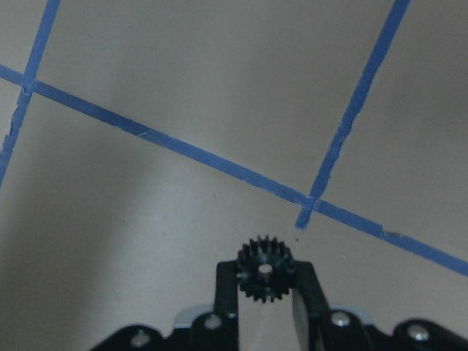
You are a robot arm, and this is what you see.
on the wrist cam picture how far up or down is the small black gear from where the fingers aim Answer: Up 1.1 cm
